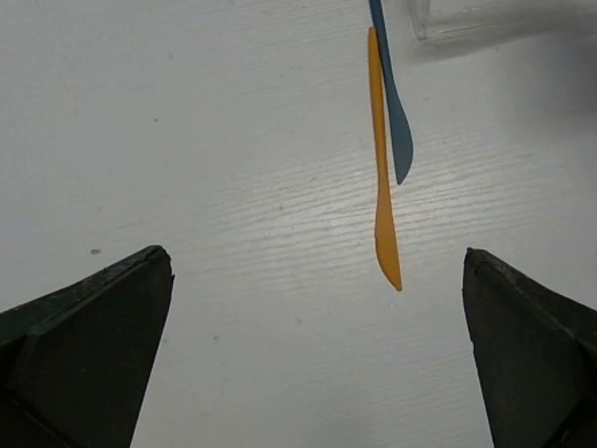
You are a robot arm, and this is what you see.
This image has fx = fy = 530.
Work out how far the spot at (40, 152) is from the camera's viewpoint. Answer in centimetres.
Maybe 39.3 cm.
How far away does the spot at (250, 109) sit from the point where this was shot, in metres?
0.379 m or so.
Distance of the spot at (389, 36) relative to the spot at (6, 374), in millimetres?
Straight line: 353 mm.
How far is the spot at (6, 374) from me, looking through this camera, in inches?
It's 3.2 in away.
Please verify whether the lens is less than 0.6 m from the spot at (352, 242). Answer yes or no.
yes
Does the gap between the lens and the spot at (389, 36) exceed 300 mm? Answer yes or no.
yes
